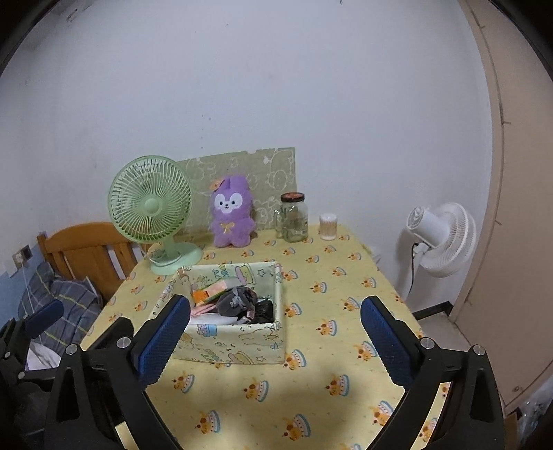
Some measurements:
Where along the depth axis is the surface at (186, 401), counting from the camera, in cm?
22.3 centimeters
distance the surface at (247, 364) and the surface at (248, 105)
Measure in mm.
684 millimeters
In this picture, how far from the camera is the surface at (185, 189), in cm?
47.5 centimeters
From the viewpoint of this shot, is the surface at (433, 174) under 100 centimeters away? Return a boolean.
True
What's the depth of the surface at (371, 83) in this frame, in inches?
21.4 inches
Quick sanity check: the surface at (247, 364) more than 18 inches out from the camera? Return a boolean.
False
